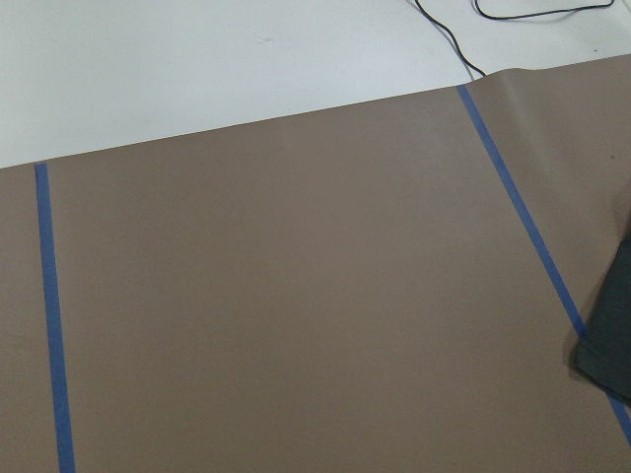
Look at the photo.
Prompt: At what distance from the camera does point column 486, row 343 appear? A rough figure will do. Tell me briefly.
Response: Maybe 37 cm.

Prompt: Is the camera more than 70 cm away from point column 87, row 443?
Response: nope

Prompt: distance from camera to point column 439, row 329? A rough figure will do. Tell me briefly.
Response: Close to 37 cm.

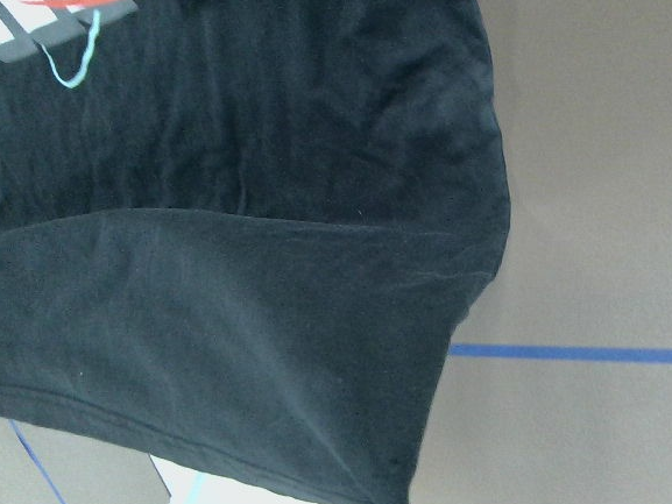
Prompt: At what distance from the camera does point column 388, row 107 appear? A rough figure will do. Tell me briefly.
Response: Maybe 33 cm.

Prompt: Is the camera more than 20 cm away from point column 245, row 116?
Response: yep

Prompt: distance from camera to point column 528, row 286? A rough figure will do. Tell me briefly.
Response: Close to 33 cm.

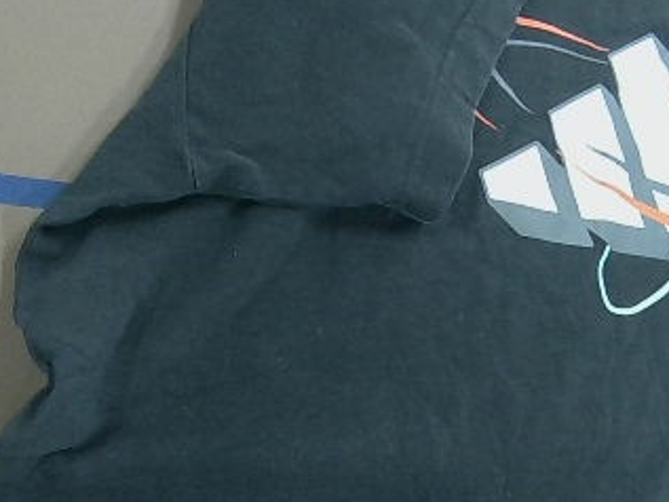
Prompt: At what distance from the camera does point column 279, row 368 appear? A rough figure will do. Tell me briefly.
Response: Maybe 36 cm.

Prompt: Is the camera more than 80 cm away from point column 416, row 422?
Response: nope

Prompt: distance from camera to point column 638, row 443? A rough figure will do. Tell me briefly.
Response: Close to 43 cm.

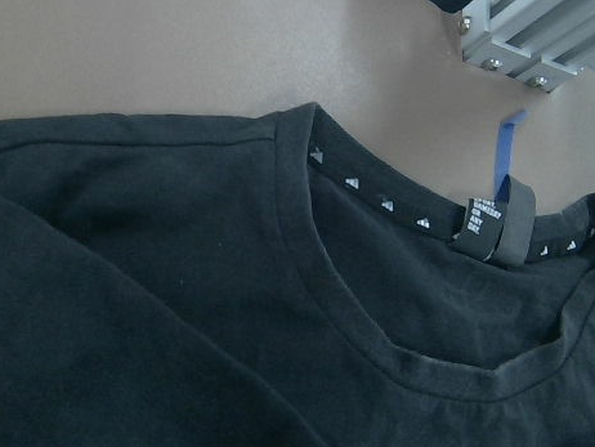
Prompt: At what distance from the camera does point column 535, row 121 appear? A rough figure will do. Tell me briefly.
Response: Maybe 34 cm.

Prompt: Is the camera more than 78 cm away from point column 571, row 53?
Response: nope

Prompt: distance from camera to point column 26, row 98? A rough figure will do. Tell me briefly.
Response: Close to 23 cm.

